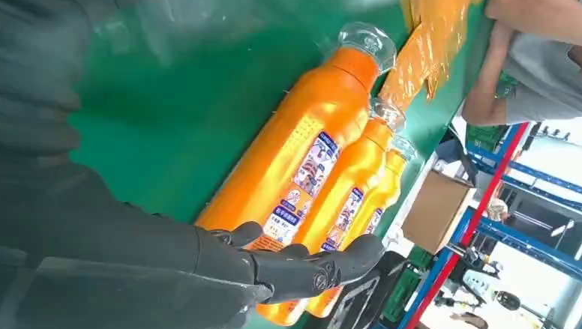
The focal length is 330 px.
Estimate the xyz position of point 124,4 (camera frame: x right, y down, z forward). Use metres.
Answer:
(-0.096, -0.093, 0.189)

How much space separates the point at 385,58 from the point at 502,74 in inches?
30.99

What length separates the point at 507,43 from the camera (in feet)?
2.681

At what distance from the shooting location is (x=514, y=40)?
81.5 cm

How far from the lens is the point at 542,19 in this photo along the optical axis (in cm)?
64.2

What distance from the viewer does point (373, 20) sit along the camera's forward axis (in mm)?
396

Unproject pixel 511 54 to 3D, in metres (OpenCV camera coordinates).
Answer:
(0.588, -0.295, 0.843)

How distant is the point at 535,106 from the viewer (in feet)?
2.895

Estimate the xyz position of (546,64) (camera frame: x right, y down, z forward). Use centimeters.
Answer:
(65.4, -25.8, 80.4)

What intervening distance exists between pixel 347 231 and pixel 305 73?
218 mm

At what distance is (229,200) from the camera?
0.278m

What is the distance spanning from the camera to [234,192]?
27.9 cm

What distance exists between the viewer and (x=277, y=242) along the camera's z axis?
0.956 feet

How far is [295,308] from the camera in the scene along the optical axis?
0.383 metres
